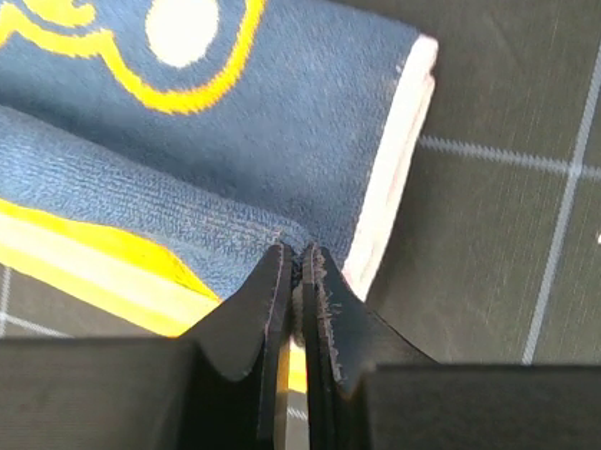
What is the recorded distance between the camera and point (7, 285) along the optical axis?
250 millimetres

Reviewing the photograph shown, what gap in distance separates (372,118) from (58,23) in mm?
124

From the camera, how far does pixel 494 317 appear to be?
0.189 metres

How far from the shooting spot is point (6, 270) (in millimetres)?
249

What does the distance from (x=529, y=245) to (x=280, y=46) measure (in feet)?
0.345

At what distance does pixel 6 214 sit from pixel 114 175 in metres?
0.053

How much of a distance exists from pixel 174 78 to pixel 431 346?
0.425 feet

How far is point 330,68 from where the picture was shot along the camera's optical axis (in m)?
0.180

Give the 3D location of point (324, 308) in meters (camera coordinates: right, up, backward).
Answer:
(0.004, -0.015, -0.103)

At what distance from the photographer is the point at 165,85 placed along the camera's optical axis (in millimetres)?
196

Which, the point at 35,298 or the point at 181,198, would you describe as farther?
the point at 35,298

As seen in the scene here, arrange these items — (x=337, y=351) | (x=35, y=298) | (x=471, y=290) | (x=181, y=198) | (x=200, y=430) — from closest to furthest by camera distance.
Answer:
(x=200, y=430)
(x=337, y=351)
(x=181, y=198)
(x=471, y=290)
(x=35, y=298)

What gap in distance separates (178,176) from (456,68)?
0.103m

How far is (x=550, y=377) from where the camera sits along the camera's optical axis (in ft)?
0.112

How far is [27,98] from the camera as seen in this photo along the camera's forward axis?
21.4 centimetres

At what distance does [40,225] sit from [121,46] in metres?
0.070

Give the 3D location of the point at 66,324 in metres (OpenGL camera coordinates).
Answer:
(-0.100, -0.042, -0.243)

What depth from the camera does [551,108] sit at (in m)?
0.175

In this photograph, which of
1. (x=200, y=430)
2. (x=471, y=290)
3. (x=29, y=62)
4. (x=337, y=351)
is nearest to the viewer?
(x=200, y=430)

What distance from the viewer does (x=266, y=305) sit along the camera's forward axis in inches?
4.03

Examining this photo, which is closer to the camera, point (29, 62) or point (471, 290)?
point (471, 290)

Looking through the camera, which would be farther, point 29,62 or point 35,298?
point 35,298

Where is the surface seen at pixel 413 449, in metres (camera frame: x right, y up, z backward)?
(0.007, -0.013, -0.034)
